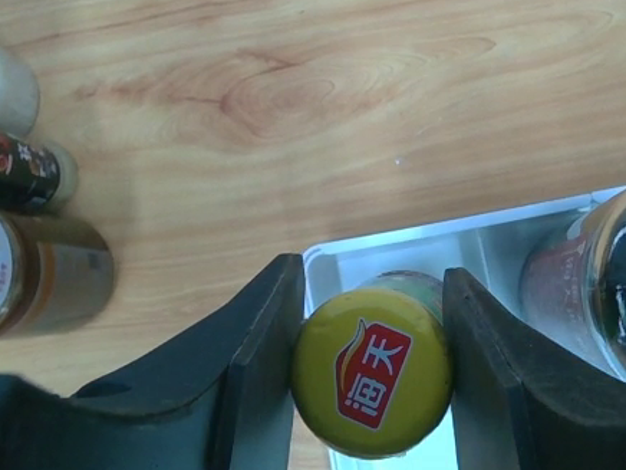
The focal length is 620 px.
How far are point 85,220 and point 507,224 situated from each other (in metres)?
0.227

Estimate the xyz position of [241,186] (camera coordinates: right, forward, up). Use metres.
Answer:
(-0.037, 0.337, 0.026)

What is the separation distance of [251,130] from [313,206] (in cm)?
5.5

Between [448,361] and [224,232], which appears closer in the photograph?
[448,361]

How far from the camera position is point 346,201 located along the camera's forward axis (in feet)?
1.063

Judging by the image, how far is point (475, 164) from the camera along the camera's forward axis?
31.1cm

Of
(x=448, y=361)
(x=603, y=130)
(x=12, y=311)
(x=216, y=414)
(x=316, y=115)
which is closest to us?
(x=216, y=414)

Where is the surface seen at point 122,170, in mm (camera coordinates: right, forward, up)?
(-104, 352, 36)

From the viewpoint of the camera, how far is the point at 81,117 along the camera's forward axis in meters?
0.360

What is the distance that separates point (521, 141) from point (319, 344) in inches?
8.96

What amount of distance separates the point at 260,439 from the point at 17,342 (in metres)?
0.300

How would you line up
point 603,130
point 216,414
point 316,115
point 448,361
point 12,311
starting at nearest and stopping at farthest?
point 216,414, point 448,361, point 12,311, point 603,130, point 316,115

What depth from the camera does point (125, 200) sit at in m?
0.350

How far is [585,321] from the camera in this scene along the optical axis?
0.505 ft

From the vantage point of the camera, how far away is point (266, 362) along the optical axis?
0.334ft

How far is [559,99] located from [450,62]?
6.0 centimetres

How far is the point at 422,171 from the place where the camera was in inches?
12.48

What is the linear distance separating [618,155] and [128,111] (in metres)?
0.264

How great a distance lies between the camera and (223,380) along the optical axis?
8.1cm

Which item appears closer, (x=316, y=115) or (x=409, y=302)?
(x=409, y=302)

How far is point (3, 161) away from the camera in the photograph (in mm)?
301

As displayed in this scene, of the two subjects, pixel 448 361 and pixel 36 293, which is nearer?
pixel 448 361

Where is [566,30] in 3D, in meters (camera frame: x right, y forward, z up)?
(0.133, 0.307, 0.107)
